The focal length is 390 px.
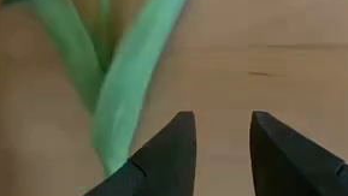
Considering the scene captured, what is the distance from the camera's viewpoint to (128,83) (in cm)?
15.0

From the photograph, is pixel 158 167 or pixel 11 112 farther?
pixel 11 112

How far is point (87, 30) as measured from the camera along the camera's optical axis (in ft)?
0.515

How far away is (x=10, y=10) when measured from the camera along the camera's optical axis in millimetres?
162

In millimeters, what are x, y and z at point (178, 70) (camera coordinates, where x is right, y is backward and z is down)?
(2, -150, -11)

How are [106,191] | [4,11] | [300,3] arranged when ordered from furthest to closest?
[4,11]
[300,3]
[106,191]

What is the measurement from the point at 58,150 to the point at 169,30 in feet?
0.248

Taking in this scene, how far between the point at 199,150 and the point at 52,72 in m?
0.070

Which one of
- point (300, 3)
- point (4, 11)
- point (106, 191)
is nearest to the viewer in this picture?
point (106, 191)

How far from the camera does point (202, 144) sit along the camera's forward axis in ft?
0.511

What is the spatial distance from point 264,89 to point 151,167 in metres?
0.082

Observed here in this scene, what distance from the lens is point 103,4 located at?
0.150 metres

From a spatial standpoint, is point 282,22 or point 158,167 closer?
point 158,167

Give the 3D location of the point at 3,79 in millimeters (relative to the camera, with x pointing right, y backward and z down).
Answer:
(-75, -171, -8)

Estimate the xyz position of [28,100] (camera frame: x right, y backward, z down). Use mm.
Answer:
(-64, -171, 1)

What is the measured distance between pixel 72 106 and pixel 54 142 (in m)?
0.019

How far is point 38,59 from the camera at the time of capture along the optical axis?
165 mm

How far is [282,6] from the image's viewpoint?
0.134 meters

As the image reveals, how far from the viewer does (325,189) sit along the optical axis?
2.57 inches

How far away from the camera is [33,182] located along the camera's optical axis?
0.180 metres

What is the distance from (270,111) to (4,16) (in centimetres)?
11.7

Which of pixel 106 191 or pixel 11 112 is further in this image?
pixel 11 112
